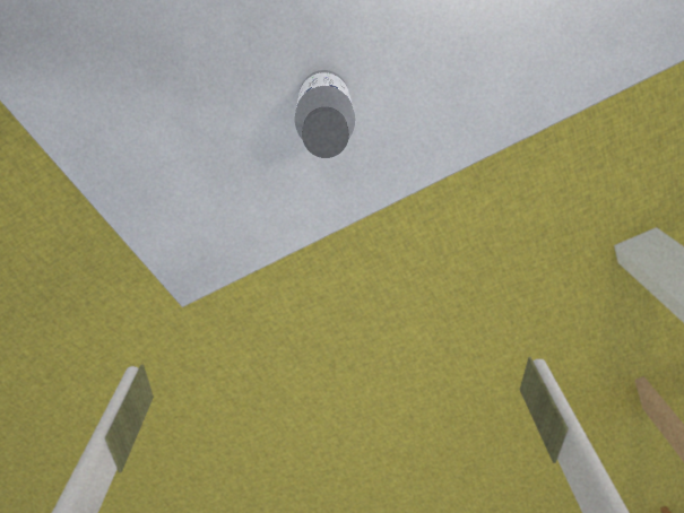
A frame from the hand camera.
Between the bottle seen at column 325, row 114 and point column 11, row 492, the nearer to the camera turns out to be the bottle seen at column 325, row 114.
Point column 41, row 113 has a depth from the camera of 0.40 meters.
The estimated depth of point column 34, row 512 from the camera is 2.20 meters.
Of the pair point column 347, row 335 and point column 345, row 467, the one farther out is point column 345, row 467.
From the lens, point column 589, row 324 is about 1.76 meters away.
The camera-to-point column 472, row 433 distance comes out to 2.04 meters.
